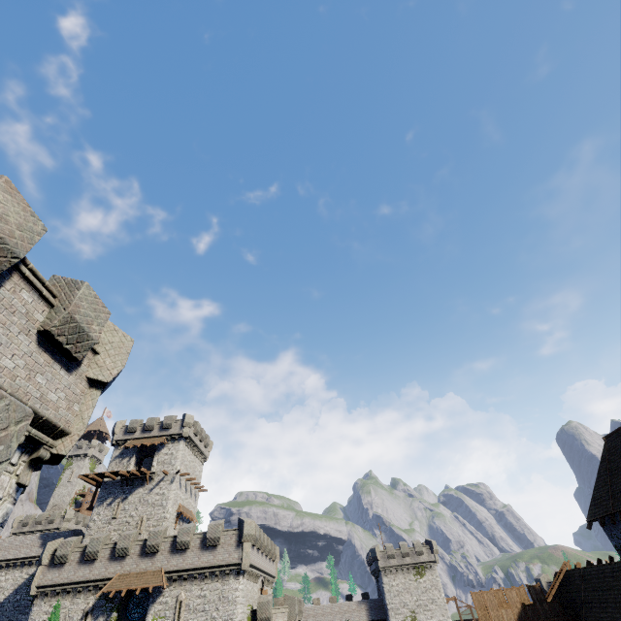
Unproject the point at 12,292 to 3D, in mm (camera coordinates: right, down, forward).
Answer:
(-6787, -408, 7062)

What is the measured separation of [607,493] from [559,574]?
10102 mm

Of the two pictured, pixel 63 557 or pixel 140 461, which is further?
pixel 140 461

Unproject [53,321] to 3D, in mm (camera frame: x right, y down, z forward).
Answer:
(-6409, 279, 7754)

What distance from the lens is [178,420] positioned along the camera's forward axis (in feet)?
151

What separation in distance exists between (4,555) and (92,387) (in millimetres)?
57392

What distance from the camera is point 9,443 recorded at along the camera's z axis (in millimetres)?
1837

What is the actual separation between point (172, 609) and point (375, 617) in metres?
40.8

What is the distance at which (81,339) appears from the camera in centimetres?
851

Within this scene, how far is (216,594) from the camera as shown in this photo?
28844 mm

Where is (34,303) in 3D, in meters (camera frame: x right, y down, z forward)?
(-6.77, -0.18, 7.62)

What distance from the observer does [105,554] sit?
102 ft

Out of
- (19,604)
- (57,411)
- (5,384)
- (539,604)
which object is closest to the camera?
(5,384)

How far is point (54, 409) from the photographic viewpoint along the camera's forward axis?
7898 millimetres

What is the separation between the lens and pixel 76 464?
7294 centimetres

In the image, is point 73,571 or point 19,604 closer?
point 73,571

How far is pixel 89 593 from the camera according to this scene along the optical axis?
2933cm

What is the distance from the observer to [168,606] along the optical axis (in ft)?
93.2

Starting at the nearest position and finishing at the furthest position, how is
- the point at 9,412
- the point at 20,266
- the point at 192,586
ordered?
the point at 9,412, the point at 20,266, the point at 192,586

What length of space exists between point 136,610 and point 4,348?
1434 inches

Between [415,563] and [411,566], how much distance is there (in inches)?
32.9

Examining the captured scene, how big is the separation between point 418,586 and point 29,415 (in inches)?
2790
